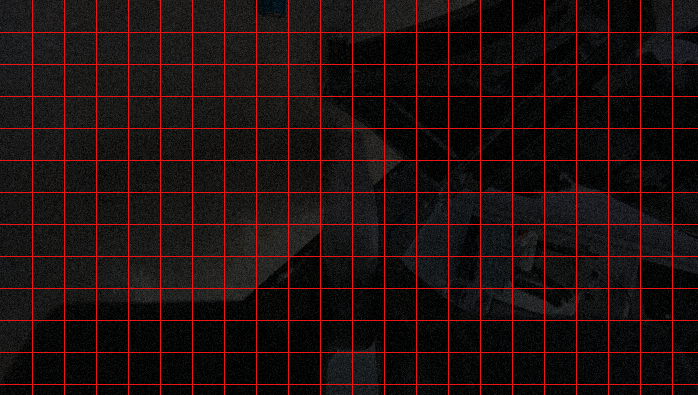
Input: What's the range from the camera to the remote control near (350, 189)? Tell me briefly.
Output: 115 mm.
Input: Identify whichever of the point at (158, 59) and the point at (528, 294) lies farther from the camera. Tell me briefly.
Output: The more distant is the point at (528, 294).
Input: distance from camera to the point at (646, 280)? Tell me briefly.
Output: It's 904 mm away.
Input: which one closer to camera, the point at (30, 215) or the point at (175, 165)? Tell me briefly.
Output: I'd say the point at (30, 215).
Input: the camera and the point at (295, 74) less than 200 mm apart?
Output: Yep.
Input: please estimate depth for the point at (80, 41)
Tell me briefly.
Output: Around 92 mm.
